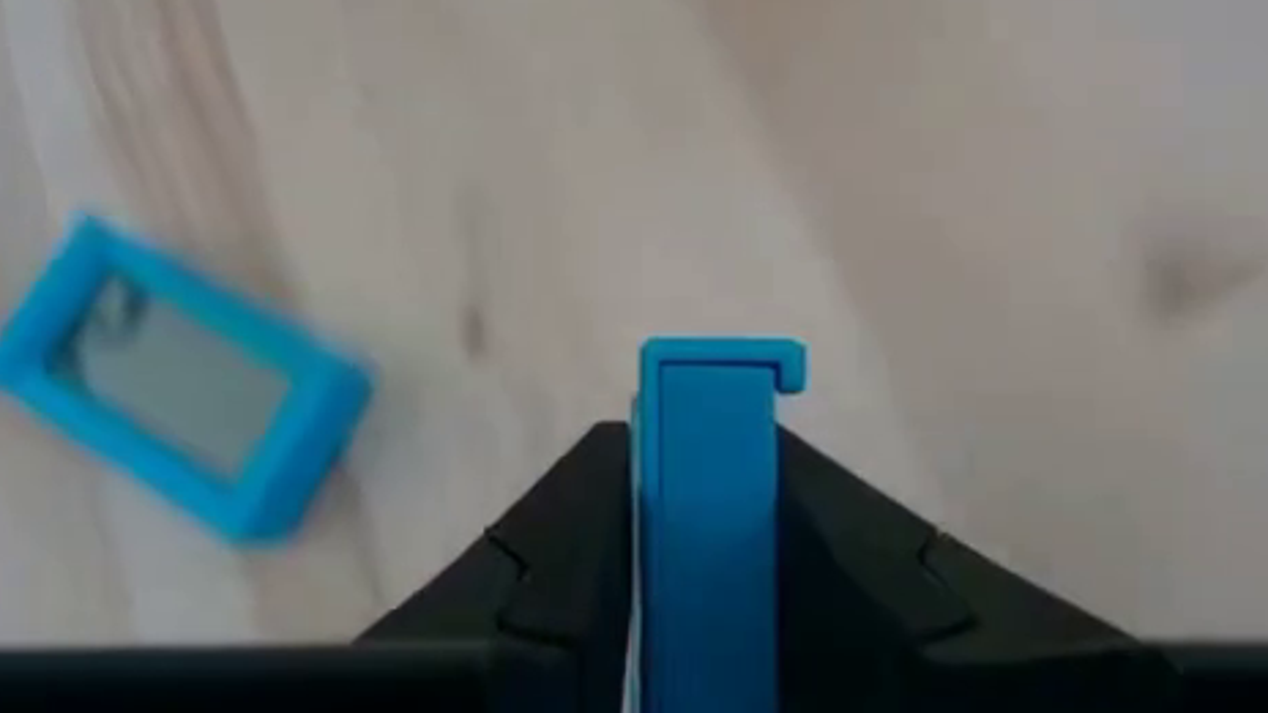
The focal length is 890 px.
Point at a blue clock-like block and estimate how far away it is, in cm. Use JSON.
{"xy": [252, 501], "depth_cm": 14.6}
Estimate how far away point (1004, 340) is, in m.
0.152
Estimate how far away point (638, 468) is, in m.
0.089
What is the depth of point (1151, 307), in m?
0.150
